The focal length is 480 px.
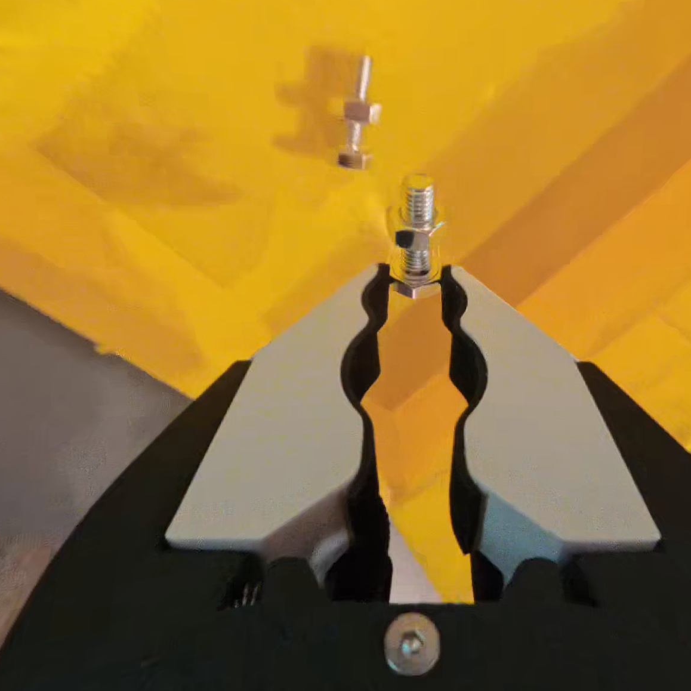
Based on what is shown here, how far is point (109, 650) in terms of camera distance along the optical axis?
61mm

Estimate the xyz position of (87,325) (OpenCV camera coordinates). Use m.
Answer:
(-0.075, -0.008, 0.160)

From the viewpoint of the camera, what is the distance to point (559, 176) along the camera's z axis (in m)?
0.195

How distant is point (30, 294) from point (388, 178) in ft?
0.411

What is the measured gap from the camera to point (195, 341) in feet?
0.607

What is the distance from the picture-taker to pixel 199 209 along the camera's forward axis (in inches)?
7.56

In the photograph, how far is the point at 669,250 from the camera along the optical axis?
18.2 cm

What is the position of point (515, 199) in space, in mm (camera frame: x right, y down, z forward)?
(77, -66, 199)

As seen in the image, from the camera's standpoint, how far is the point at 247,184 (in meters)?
0.188

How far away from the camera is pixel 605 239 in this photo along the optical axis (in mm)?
208

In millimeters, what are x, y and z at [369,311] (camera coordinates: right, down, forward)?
(7, -9, 111)

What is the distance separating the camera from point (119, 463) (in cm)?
25.6

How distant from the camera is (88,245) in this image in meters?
0.173

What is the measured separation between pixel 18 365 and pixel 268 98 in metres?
0.149
